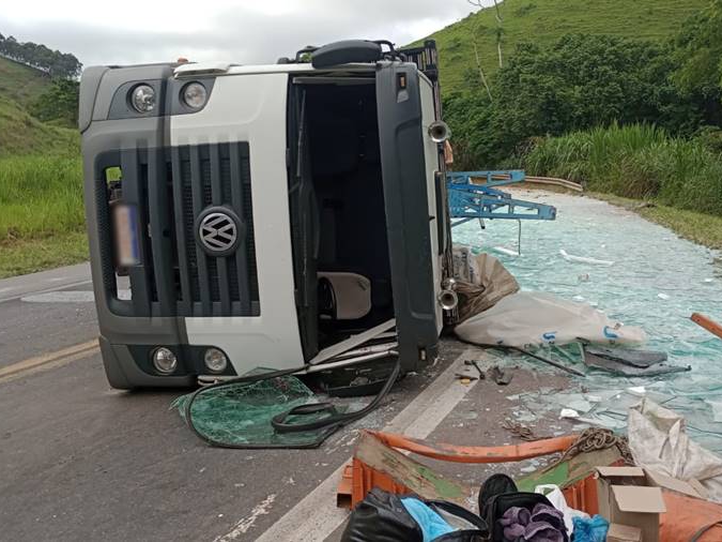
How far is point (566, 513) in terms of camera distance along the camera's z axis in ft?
8.30

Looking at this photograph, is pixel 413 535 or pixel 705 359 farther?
pixel 705 359

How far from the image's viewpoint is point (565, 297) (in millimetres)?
7130

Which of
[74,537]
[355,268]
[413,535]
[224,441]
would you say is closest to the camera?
[413,535]

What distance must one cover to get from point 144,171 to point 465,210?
18.2ft

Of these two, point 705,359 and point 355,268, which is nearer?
point 705,359

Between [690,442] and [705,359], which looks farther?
[705,359]

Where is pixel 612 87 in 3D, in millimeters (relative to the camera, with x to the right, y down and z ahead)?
(11155, -8139, 31845)

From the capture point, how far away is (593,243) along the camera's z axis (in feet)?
34.9

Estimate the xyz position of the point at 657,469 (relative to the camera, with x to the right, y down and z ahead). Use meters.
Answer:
(1.27, 0.85, 3.09)

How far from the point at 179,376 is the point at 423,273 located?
1636mm

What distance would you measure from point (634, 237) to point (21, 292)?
29.3 feet

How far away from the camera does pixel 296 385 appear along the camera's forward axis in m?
4.40

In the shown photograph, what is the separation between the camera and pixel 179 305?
167 inches

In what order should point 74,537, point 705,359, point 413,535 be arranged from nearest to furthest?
1. point 413,535
2. point 74,537
3. point 705,359

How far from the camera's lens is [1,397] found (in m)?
4.81

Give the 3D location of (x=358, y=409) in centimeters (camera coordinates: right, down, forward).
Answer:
(-1, 82, 428)

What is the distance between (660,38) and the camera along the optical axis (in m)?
51.3

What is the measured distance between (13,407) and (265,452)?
1.94m

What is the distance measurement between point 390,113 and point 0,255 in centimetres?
1079

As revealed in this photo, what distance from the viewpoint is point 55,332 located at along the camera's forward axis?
21.8 ft

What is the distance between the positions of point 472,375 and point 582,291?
117 inches

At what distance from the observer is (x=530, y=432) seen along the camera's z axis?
382 centimetres
